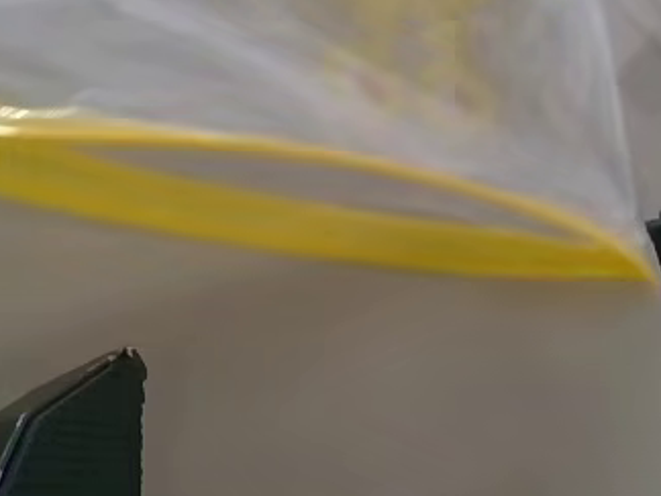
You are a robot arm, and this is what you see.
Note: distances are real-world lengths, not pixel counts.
Q1. Judging from the image, how far is point [117, 372] from point [145, 480]?
A1. 1.4 centimetres

Q2. What distance is point [62, 472] from the camera at?
A2. 8.2 centimetres

Q3. Depth estimate for point [145, 480], please.
A3. 10.0 centimetres

Q4. Depth reading at point [129, 405]?
A4. 9.9 centimetres

Q5. From where this photo was taken, how far away is point [117, 372]?
A5. 9.9 centimetres

